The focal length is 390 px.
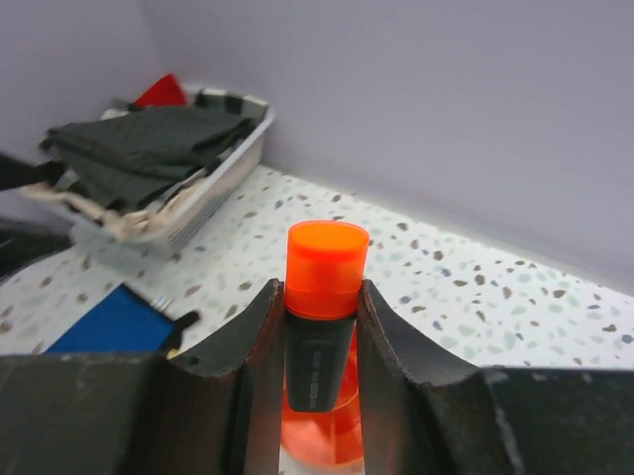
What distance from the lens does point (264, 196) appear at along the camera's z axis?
0.700 m

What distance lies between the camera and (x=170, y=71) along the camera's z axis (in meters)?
0.750

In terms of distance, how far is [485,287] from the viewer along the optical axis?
570 millimetres

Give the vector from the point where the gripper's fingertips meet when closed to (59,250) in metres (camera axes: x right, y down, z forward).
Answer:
(-0.184, -0.013, 0.121)

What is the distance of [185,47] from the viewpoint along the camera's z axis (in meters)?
0.683

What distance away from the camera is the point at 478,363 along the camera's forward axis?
0.499 metres

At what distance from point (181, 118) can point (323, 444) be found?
1.830 ft

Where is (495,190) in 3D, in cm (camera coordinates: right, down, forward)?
(25.8, -8.0, 58.5)

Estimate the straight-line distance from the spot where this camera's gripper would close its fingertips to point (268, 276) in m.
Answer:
0.453

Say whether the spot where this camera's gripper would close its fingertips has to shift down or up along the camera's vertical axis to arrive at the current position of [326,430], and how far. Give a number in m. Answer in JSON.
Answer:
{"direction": "down", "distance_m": 0.160}

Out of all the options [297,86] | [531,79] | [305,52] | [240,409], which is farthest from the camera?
[297,86]

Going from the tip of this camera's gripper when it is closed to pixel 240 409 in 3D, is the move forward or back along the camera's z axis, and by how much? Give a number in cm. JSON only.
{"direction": "back", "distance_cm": 8.6}

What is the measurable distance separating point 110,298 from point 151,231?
5.12 inches

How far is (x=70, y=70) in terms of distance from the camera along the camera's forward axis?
0.608m

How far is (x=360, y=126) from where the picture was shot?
62.4 cm

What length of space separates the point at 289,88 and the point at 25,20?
0.376m

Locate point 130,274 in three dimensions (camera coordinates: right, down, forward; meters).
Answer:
(-0.304, 0.049, 0.605)

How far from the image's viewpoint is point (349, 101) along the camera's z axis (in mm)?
600

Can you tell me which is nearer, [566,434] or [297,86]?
[566,434]

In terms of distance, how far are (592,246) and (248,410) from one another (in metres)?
0.649

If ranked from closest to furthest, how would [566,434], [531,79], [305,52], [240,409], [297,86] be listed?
[566,434] → [240,409] → [531,79] → [305,52] → [297,86]

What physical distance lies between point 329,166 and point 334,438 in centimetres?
48.6

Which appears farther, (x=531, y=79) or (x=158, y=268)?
(x=158, y=268)

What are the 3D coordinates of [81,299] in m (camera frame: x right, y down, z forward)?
(-0.364, 0.084, 0.579)

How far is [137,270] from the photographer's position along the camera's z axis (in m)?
0.608

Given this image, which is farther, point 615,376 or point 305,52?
point 305,52

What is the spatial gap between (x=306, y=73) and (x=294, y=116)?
3.53 inches
